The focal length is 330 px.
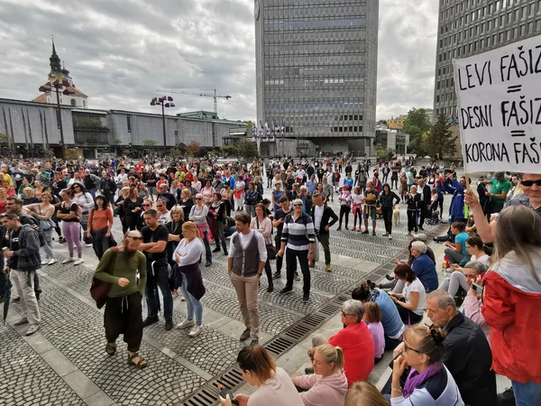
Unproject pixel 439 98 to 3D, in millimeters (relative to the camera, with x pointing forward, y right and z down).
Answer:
(70410, 37782, -23224)

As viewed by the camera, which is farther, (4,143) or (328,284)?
(4,143)

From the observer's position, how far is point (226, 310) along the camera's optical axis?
6.10m

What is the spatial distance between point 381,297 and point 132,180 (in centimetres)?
1267

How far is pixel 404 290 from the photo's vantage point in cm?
489

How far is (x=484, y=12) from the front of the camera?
61293mm

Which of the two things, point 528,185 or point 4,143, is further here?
point 4,143

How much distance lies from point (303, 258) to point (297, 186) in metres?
4.62

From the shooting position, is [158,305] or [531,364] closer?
[531,364]

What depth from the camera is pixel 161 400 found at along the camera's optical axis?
157 inches

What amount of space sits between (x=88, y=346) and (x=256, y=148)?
2803 inches

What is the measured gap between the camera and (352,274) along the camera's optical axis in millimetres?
7479

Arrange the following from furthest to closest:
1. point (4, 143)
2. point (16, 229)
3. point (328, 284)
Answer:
point (4, 143)
point (328, 284)
point (16, 229)

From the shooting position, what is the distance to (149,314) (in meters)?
5.83

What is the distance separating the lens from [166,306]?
5.58 metres

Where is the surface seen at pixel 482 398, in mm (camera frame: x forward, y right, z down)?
(2535, 1733, 1593)

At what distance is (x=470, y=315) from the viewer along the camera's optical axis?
3707 millimetres

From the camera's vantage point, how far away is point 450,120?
41.2m

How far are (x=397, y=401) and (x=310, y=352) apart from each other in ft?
3.15

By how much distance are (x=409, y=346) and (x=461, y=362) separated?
67 cm

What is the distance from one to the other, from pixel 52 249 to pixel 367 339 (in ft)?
31.7

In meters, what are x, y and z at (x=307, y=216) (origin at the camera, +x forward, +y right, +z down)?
(6.44, 0.75, 0.27)

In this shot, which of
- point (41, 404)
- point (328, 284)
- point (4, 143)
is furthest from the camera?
point (4, 143)
